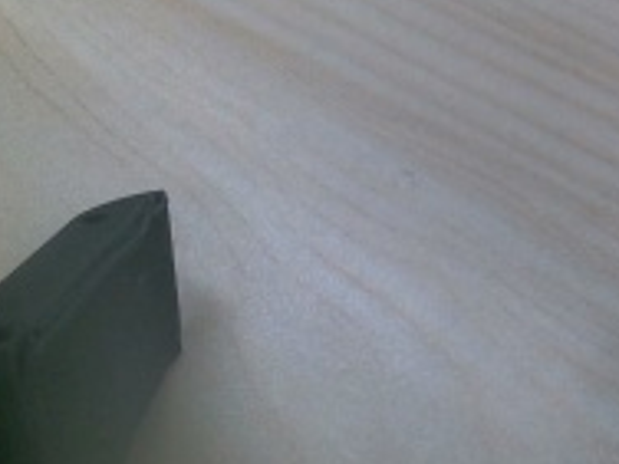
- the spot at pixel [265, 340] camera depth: 10.5 cm
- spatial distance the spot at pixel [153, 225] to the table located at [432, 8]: 7.3 cm
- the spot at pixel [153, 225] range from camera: 8.2 cm
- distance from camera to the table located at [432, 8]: 12.8 cm
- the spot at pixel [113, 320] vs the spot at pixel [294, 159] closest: the spot at pixel [113, 320]
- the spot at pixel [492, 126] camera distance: 11.6 cm
